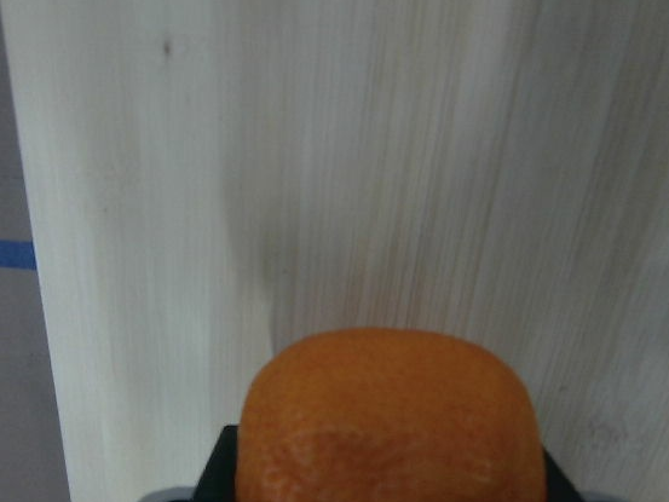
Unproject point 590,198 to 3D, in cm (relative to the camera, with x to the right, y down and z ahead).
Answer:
(7.1, -1.4, 15.8)

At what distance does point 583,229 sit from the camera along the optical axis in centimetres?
16.1

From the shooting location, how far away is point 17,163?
0.570ft

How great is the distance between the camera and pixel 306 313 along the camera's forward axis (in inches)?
7.07

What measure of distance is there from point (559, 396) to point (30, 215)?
180mm

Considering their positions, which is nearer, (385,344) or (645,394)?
(385,344)

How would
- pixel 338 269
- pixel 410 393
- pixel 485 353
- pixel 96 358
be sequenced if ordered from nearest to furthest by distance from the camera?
pixel 410 393 < pixel 485 353 < pixel 338 269 < pixel 96 358

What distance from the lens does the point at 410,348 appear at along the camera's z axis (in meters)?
0.133

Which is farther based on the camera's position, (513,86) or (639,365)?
(639,365)

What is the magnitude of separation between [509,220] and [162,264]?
0.108 meters

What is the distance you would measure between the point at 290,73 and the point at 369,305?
7.3 centimetres

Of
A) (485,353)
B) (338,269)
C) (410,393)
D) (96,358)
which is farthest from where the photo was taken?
(96,358)

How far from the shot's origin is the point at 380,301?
0.176 metres

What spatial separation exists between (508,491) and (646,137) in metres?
0.100

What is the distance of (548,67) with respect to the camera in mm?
146

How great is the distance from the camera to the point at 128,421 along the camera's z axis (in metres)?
0.204

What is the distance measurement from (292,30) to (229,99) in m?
0.026

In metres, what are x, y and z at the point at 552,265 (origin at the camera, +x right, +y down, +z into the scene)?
(0.064, 0.004, 0.166)

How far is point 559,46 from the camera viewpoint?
0.474 ft

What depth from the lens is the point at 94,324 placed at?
0.190m

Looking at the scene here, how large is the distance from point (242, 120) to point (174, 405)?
0.347 feet

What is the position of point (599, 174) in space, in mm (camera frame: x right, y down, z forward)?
(73, -21, 155)

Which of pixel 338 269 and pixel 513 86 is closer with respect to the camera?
pixel 513 86
